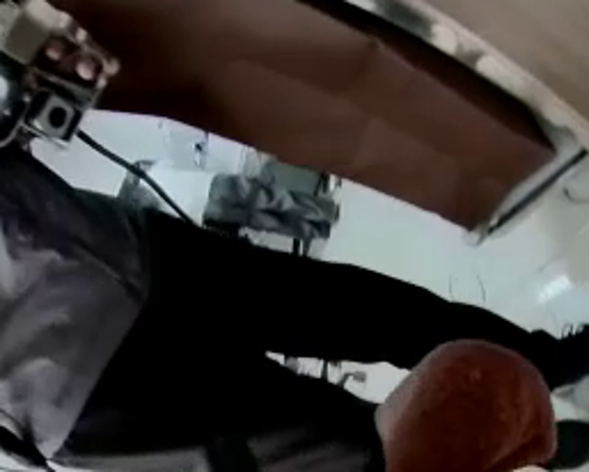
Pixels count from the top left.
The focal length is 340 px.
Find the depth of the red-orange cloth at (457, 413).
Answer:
8.1 centimetres.
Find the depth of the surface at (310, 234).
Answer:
288.6 centimetres.
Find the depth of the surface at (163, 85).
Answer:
52.2 centimetres.
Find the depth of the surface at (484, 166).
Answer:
55.8 centimetres.
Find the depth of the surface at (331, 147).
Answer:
58.7 centimetres.
